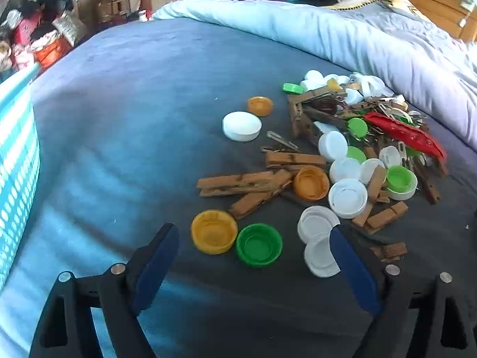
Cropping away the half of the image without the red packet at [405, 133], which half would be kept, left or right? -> right
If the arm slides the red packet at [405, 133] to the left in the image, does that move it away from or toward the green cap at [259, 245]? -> toward
